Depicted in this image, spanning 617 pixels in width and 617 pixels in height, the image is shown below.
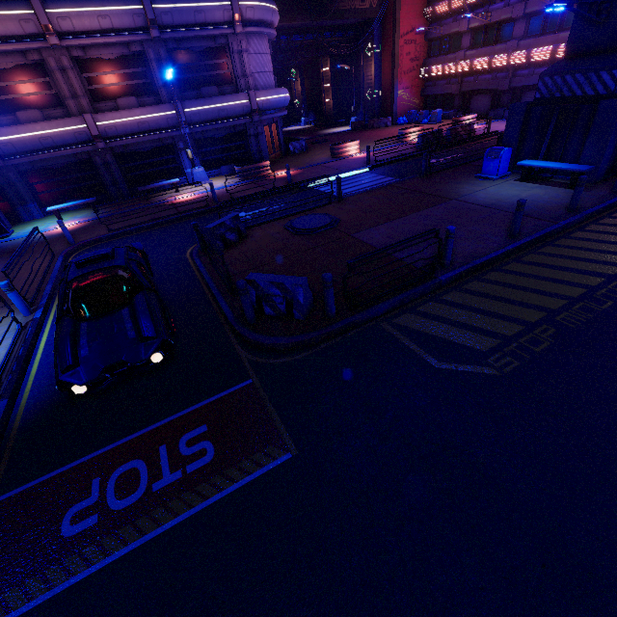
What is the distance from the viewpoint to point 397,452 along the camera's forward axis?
4477 millimetres

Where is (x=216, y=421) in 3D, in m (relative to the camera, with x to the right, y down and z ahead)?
(-1.58, 1.95, 5.30)

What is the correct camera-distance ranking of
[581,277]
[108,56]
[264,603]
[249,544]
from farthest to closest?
[108,56], [581,277], [249,544], [264,603]

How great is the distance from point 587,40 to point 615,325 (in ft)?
39.5

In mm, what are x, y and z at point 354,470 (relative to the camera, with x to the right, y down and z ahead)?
(644, 2285, 4340)

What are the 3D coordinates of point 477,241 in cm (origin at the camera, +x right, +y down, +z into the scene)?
(500, -198, 911)

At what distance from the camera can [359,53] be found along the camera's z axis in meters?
34.5

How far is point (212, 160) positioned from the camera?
22219mm

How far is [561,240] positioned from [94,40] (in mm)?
23301

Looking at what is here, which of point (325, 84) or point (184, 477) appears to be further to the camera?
point (325, 84)

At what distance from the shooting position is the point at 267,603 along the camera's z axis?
130 inches

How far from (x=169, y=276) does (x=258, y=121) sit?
1704cm

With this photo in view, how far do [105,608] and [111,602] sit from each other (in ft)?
0.22

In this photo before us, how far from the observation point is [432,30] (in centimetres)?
2898

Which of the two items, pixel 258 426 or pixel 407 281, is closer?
pixel 258 426

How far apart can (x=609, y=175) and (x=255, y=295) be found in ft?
48.5

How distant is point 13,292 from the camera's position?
8438 millimetres

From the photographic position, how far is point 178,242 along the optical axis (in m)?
12.8

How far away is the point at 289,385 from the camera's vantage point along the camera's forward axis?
5.77 m

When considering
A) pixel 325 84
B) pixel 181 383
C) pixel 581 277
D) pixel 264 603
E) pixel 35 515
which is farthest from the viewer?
pixel 325 84

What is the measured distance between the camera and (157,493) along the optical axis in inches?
174

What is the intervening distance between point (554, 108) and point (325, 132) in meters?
29.0

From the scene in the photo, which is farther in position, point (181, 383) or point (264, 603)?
point (181, 383)
